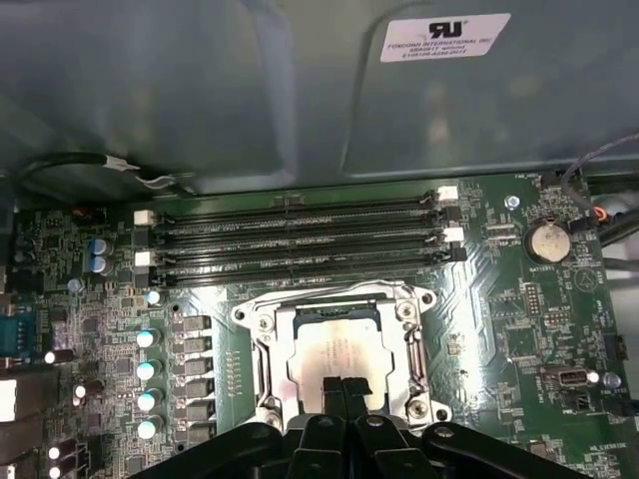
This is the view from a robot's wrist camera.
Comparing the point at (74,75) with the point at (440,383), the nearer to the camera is the point at (74,75).
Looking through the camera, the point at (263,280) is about 20.1 centimeters away.
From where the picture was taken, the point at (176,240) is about 20.0 centimeters away.
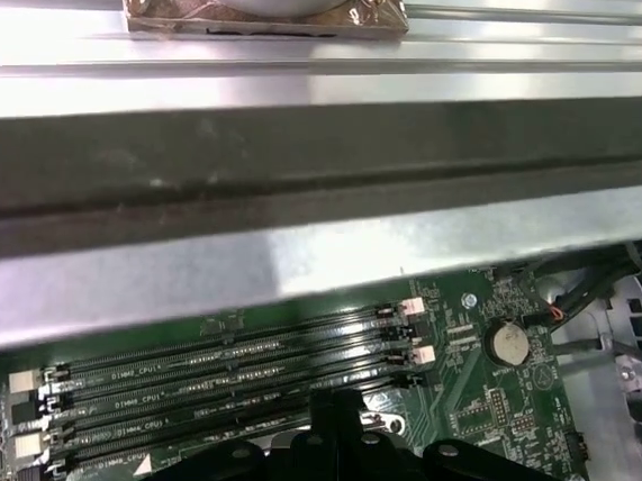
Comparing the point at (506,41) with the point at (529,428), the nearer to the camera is the point at (529,428).
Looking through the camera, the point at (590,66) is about 32.1 centimeters away.
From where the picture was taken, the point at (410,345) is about 19.3 centimeters away.
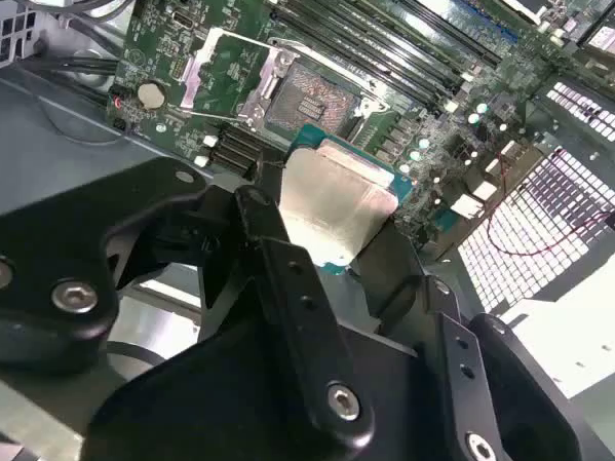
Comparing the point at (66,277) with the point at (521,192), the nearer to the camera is the point at (66,277).
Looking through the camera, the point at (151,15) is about 28.0 centimeters away.
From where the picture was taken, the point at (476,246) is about 33.1 centimeters away.
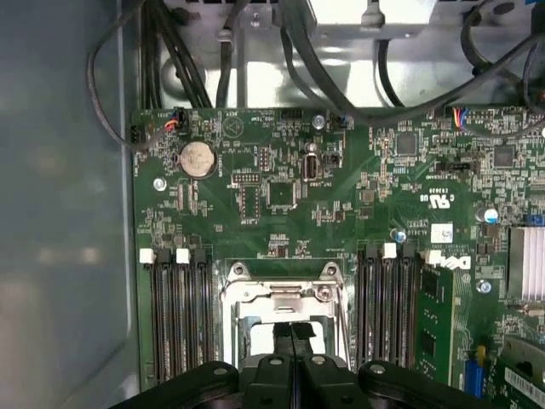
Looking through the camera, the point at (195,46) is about 21.3 centimeters away.
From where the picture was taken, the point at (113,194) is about 18.4 centimeters away.
